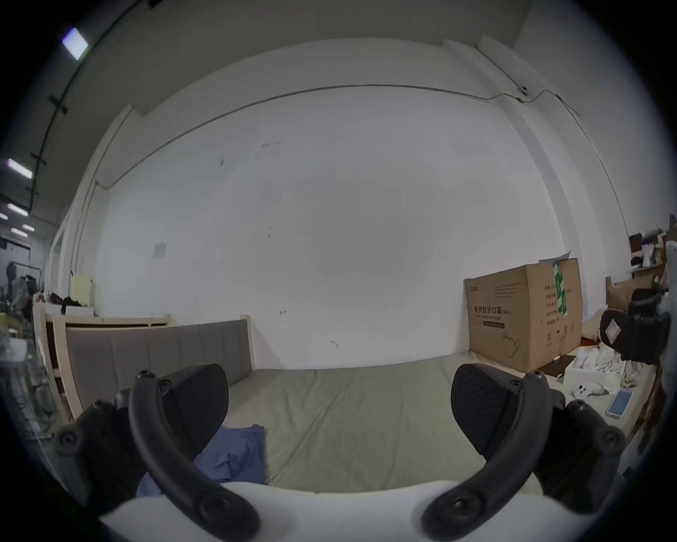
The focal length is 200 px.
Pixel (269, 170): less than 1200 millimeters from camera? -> No.
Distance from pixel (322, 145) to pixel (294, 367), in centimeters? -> That's roughly 173.7 centimeters.
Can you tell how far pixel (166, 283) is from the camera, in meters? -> 1.415 meters.
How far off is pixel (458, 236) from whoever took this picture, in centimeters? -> About 127.1 centimeters.
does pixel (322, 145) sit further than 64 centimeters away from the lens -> Yes.
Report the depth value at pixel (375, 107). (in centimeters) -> The depth is 151.4 centimeters.
